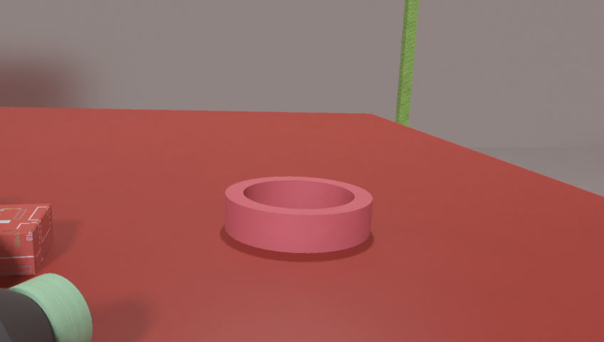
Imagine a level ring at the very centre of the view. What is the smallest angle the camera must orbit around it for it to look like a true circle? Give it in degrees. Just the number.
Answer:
78
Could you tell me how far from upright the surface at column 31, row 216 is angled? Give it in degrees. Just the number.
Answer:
90
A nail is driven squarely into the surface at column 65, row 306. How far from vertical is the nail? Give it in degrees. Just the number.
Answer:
51
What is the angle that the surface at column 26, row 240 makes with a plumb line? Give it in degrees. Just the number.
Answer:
0
